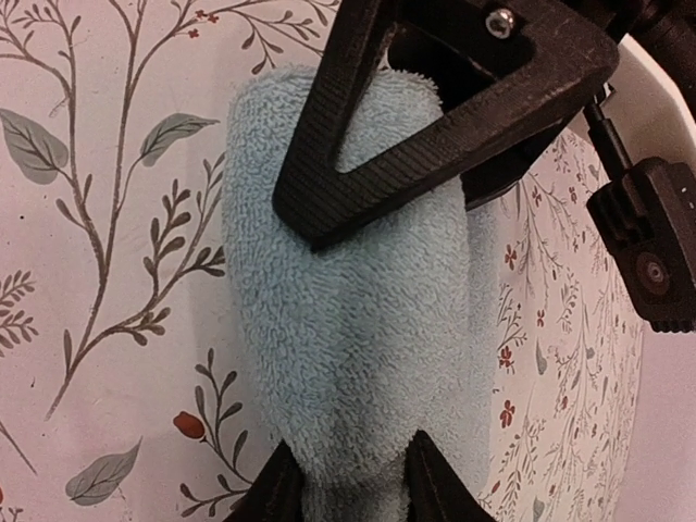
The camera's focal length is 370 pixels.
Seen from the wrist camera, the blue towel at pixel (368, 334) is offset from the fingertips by 0.3 centimeters to the right.
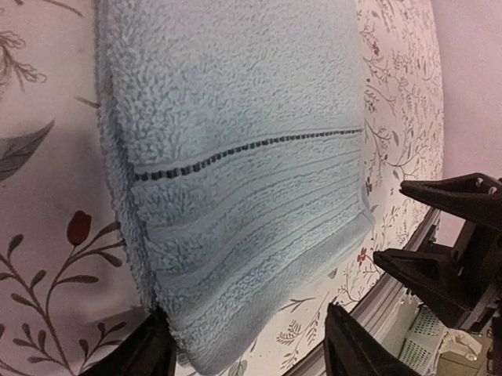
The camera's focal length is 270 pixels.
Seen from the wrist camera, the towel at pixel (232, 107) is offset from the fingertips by 0.7 centimeters to the left.
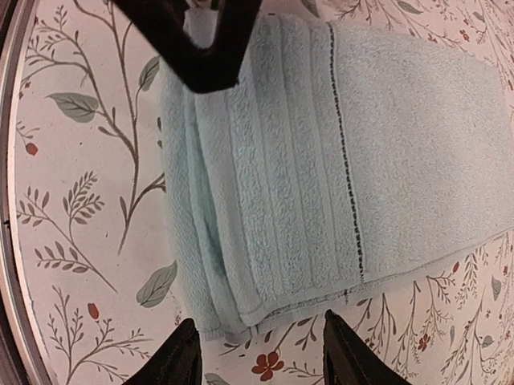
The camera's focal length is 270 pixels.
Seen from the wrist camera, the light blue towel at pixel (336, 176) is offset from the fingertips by 3.9 centimeters to the right.
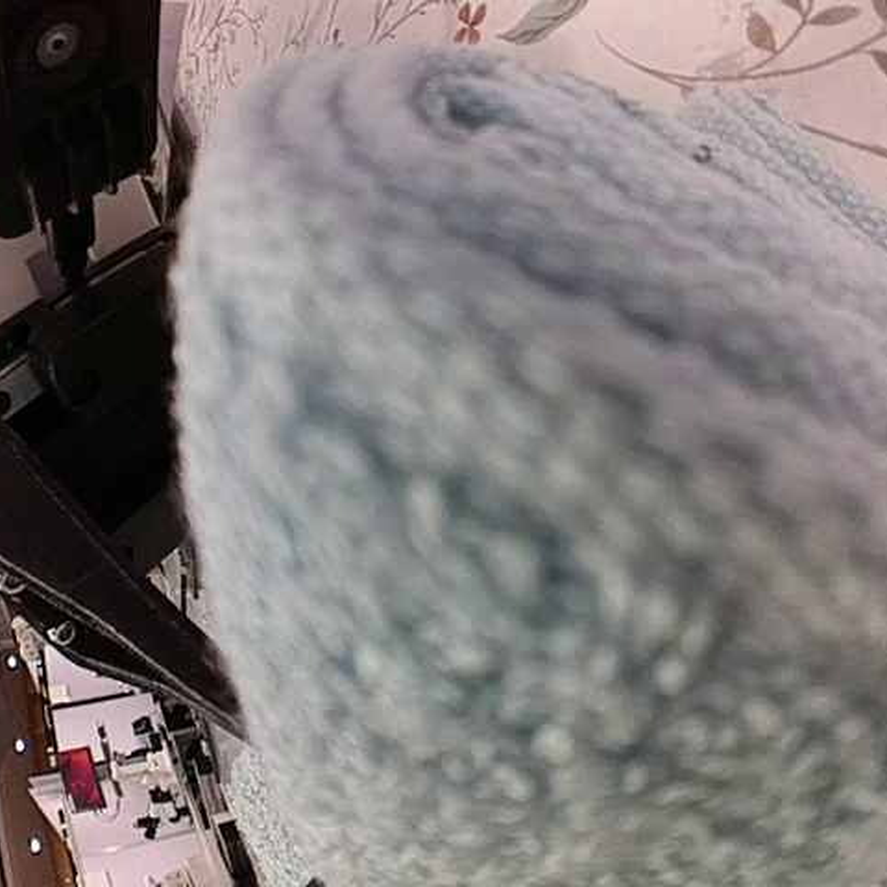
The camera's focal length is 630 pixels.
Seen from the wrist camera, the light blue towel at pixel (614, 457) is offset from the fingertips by 1.2 centimeters to the right.
